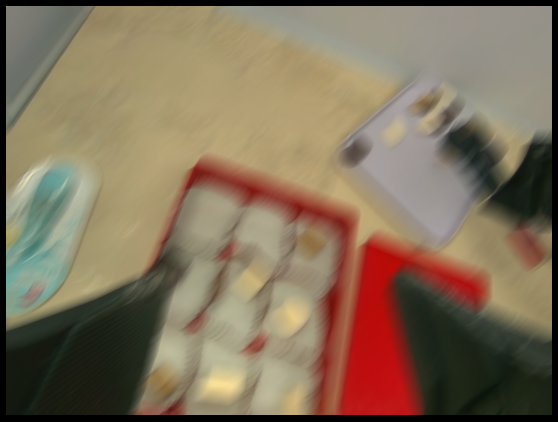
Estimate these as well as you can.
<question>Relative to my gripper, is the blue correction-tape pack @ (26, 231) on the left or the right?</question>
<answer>left</answer>
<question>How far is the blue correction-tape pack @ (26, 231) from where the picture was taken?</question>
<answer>35.6 cm</answer>
